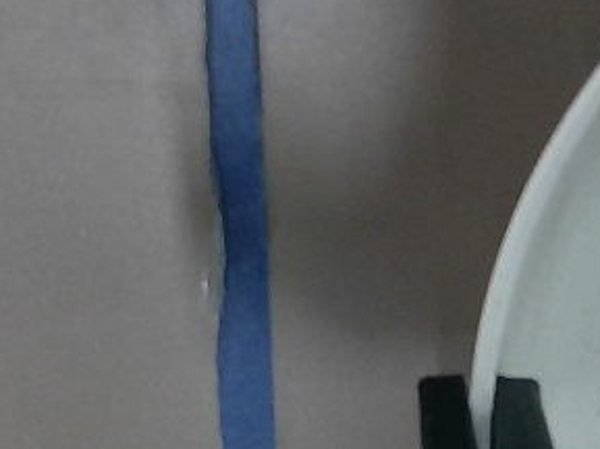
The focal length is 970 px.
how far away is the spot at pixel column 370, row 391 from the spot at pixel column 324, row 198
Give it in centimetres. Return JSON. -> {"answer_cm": 4}
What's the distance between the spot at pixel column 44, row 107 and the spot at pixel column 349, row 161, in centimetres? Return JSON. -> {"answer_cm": 5}
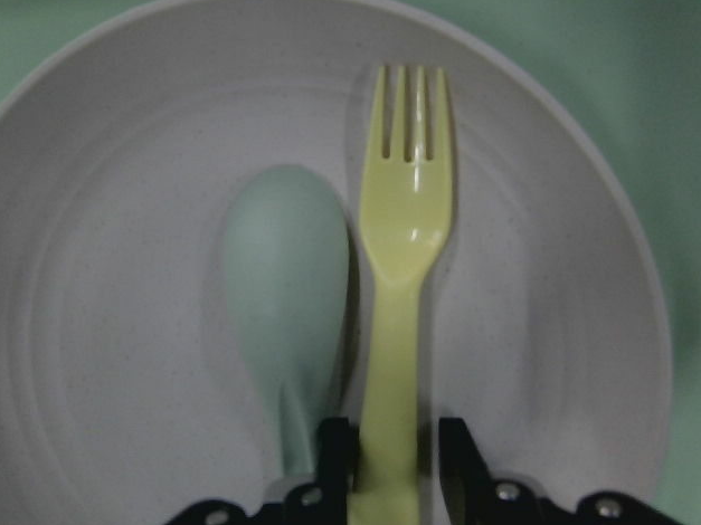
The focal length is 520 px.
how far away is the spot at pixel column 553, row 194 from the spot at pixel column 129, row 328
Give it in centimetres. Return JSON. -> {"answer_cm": 13}
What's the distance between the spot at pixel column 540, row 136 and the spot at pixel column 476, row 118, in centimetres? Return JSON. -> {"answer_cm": 2}
